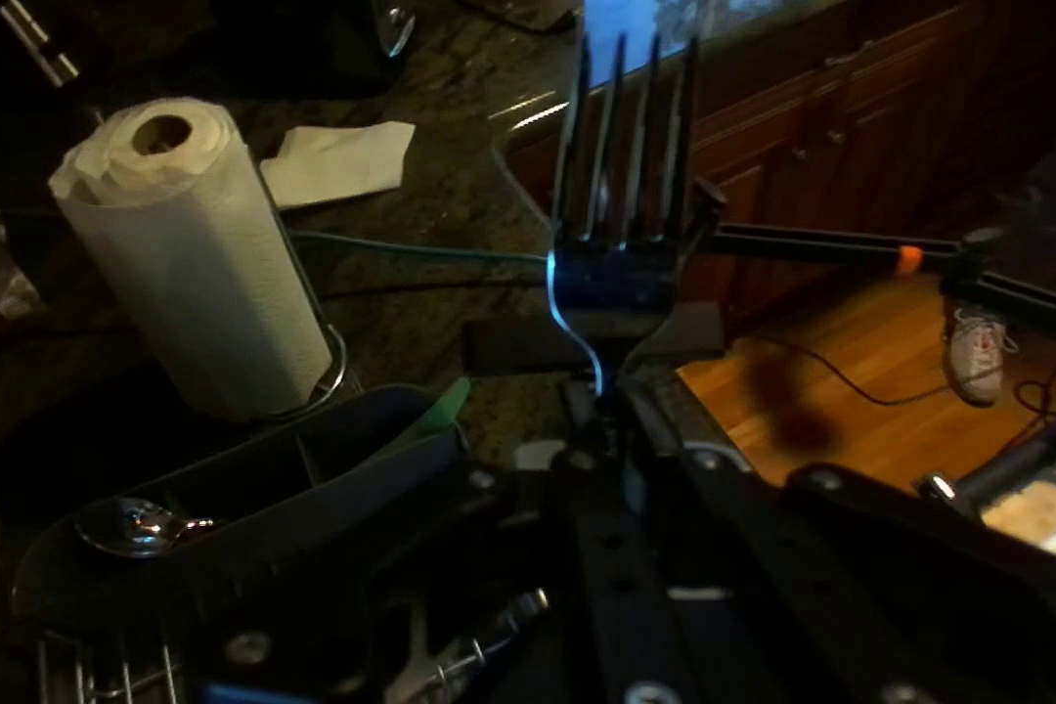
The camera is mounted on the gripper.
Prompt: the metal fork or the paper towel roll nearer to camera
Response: metal fork

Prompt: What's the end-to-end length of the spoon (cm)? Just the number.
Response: 7.5

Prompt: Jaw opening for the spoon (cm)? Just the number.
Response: 3.7

